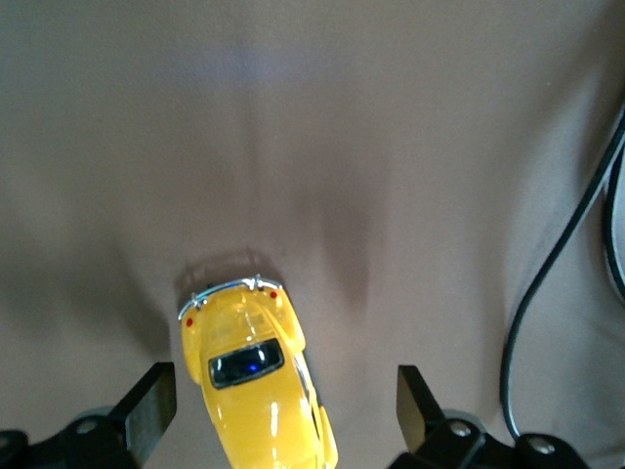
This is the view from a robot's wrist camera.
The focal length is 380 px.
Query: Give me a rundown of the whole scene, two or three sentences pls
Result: A yellow toy car sits on a plain beige-grey surface near the bottom of the view, between two black gripper fingers. A black cable curves down the right side. Soft shadows fall across the otherwise empty surface.
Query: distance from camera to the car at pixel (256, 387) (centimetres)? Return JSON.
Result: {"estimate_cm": 13.1}
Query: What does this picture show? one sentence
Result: A wrist camera view of a yellow toy car between two black gripper fingers on a plain surface, with a black cable off to the right.
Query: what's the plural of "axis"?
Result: The plural of "axis" is "axes".
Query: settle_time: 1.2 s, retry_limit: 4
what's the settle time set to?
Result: 1.2 s
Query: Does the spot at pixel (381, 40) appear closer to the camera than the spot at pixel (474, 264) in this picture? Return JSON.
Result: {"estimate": true}
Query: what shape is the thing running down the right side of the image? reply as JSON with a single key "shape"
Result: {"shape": "long thin curve"}
